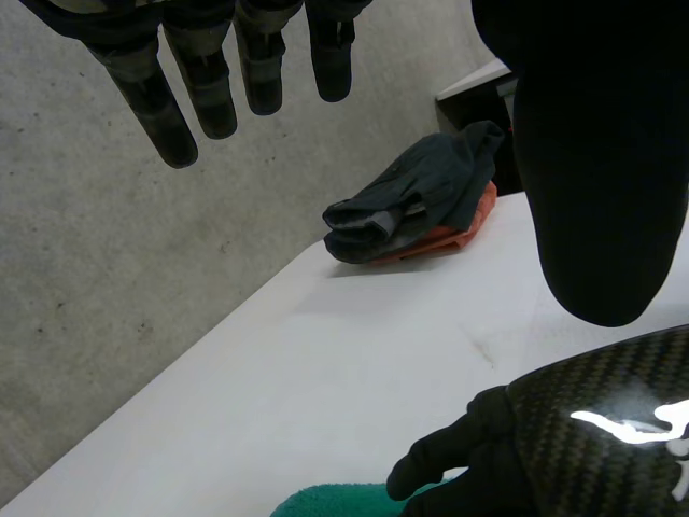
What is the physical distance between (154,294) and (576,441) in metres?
0.660

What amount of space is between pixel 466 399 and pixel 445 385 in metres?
0.028

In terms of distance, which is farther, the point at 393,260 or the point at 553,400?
the point at 393,260

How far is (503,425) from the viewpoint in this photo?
14.9cm

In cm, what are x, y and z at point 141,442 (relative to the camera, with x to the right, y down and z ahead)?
(-23.8, 21.0, 48.9)

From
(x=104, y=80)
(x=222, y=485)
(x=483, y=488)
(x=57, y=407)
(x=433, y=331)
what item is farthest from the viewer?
(x=104, y=80)

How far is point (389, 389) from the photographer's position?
387 mm

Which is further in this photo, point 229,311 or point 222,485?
point 229,311

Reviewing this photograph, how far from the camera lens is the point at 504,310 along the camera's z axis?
1.392 feet

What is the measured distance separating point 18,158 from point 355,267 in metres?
0.495

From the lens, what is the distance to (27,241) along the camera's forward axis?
21.51 inches

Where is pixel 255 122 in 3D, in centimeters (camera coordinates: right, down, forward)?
(-19.0, -29.6, 89.3)

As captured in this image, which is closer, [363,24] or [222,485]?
[222,485]

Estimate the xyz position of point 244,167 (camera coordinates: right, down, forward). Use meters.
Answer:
(-0.204, -0.192, 0.857)

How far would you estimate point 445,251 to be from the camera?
614mm

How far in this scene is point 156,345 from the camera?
665mm

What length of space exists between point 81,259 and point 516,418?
62.6 cm

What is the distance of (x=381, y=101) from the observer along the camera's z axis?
1.333 metres

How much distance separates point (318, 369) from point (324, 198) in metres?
0.640

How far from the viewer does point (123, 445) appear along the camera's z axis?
50.1 cm

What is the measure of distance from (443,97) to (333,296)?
4.357ft

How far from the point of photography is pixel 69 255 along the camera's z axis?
584mm

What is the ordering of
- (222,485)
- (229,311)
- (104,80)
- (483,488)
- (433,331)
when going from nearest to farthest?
(483,488) → (222,485) → (433,331) → (104,80) → (229,311)
